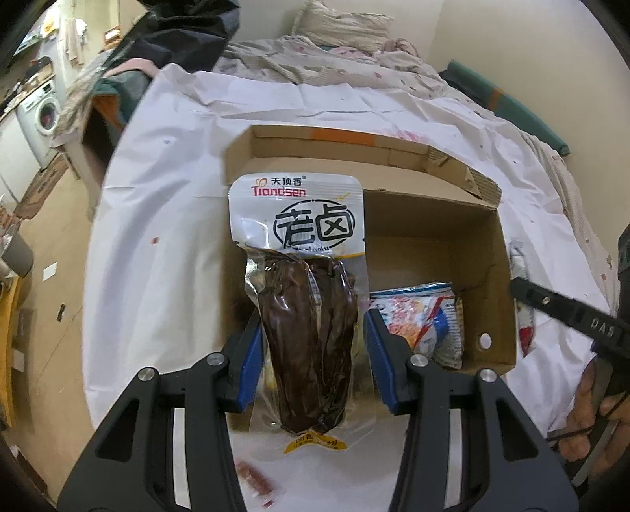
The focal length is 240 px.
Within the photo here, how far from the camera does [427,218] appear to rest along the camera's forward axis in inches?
9.63

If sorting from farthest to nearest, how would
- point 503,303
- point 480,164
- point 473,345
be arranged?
1. point 480,164
2. point 473,345
3. point 503,303

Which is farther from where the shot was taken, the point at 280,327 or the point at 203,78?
the point at 203,78

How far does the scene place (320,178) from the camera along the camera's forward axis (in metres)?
0.125

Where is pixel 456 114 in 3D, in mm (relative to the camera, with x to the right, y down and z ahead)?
(445, -439, 587)

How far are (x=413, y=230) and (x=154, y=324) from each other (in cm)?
33.1

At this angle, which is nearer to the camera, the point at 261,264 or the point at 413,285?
the point at 261,264

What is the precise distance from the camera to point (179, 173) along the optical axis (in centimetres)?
33.6

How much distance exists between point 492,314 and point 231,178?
30.6 cm

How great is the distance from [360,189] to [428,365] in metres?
0.096

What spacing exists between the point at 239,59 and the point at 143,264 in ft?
2.715

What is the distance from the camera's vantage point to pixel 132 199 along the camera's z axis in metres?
0.264

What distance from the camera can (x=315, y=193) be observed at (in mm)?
123

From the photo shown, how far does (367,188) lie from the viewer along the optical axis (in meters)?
0.189

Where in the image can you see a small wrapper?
(525, 319)

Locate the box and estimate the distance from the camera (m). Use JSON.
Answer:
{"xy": [433, 220], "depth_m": 0.247}

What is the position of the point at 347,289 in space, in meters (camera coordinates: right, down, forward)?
(0.015, 0.017, 0.113)

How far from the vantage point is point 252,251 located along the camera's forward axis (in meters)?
0.112

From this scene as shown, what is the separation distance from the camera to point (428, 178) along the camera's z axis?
28.6 cm
